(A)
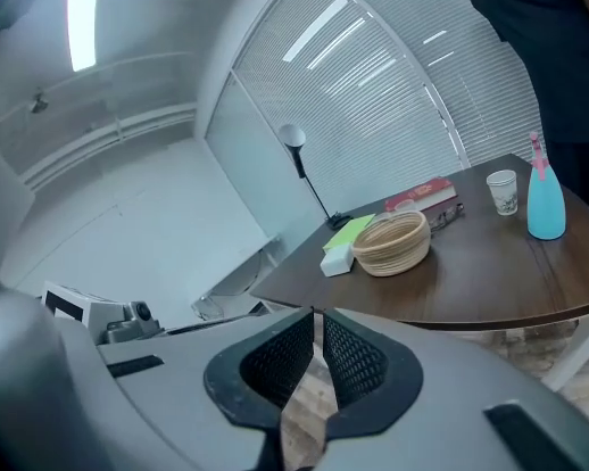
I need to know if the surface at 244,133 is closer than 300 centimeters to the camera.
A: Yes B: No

A: Yes

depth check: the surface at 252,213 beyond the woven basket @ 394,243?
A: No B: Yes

B: Yes

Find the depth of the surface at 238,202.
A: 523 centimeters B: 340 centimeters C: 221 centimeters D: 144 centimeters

C: 221 centimeters

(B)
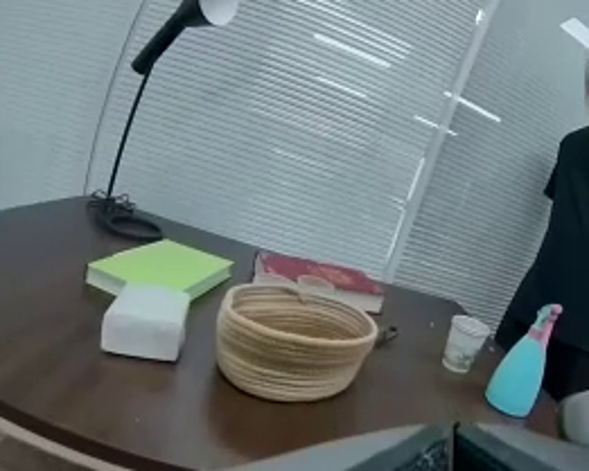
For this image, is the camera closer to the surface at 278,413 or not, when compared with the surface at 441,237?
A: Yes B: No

A: Yes

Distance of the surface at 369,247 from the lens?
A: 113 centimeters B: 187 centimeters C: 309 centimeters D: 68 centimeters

A: 113 centimeters

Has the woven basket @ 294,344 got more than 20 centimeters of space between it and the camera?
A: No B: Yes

B: Yes

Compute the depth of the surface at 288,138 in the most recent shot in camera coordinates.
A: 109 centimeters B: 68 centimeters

A: 109 centimeters

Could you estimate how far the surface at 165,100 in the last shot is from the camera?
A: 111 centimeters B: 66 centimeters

A: 111 centimeters

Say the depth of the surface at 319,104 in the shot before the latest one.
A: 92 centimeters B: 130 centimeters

A: 92 centimeters

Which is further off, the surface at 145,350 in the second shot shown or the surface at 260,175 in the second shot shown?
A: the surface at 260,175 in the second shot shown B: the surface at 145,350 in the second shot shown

A: the surface at 260,175 in the second shot shown

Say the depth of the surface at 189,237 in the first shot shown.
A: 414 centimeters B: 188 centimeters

B: 188 centimeters

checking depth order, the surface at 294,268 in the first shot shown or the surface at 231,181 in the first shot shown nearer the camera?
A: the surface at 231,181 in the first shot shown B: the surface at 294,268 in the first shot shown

B: the surface at 294,268 in the first shot shown

